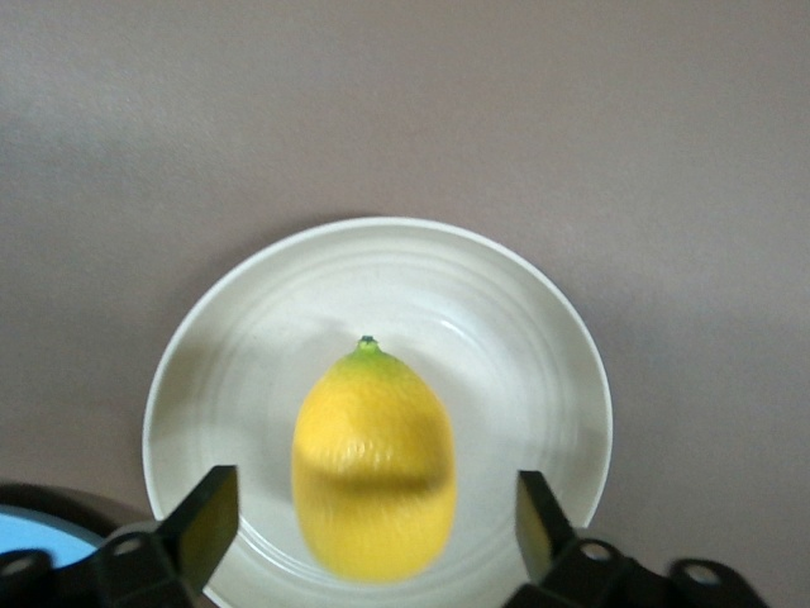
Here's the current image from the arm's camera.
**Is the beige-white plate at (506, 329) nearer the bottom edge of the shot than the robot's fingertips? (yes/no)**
No.

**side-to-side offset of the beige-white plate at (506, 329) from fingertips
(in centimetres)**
Right 5.3 centimetres.

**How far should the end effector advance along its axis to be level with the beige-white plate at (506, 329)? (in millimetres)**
Roughly 55 millimetres.

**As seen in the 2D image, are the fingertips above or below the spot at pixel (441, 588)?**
Above.

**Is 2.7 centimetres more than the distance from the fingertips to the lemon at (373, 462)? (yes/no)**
Yes.

